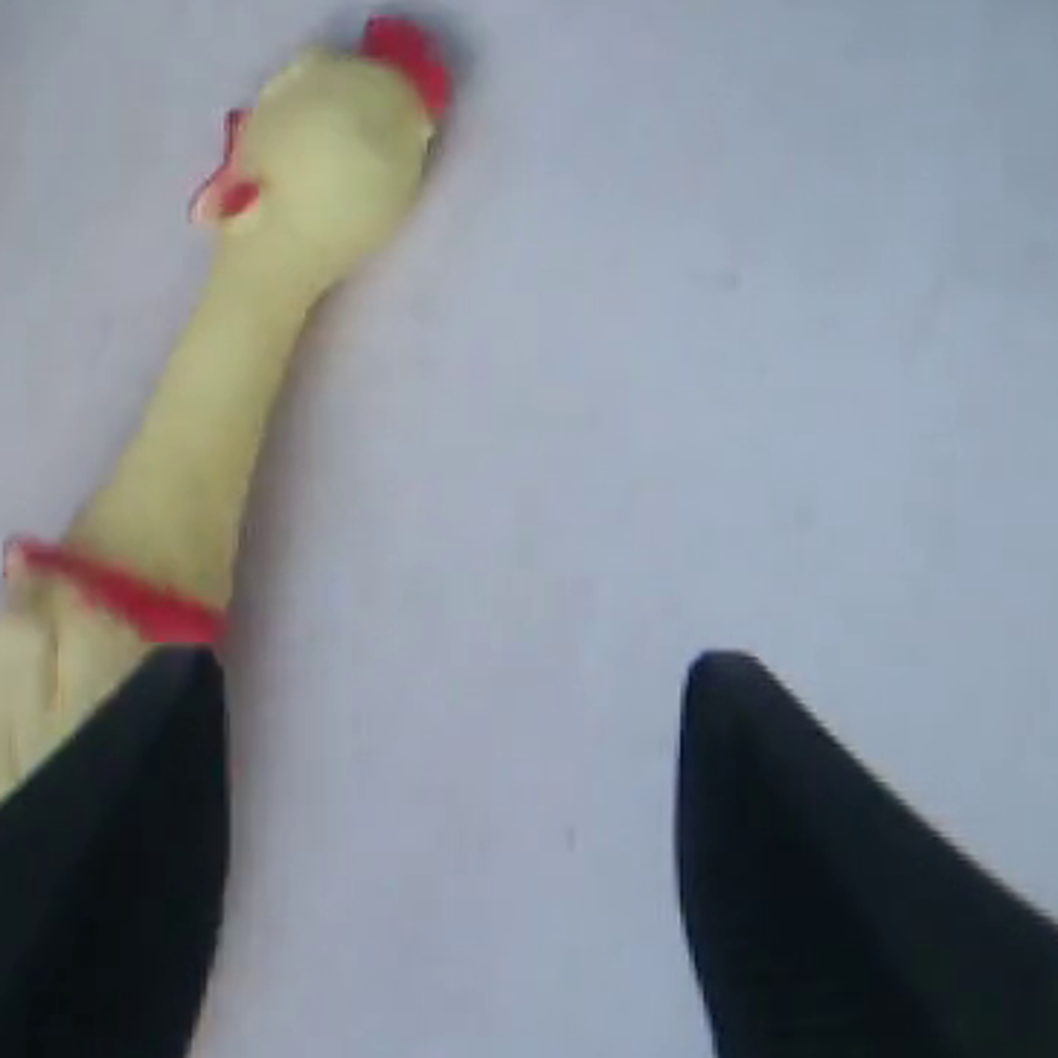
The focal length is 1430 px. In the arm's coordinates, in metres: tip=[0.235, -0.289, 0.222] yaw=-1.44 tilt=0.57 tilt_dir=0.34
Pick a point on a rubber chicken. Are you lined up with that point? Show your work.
Rubber chicken: pixel (312, 187)
Going straight down, the gripper lands at: (568, 690)
Error right in the picture ≈ -0.058 m
Error up in the picture ≈ 0.118 m
Picture right, in the arm's axes = (cos(yaw), sin(yaw)) = (cos(-1.44), sin(-1.44)) = (0.130, -0.991)
Picture up, in the arm's axes = (-sin(yaw), cos(yaw)) = (0.991, 0.130)
Move = error right × picture right + error up × picture up = -0.058 × (0.130, -0.991) + 0.118 × (0.991, 0.130) = (0.109, 0.073) m
Goal = tip + move = (0.235, -0.289) + (0.109, 0.073) = (0.344, -0.216) m
Length of the move = √(0.109² + 0.073²) = 0.131 m
Lined up (within 0.02 m)? 0.131 ≥ 0.02, so no
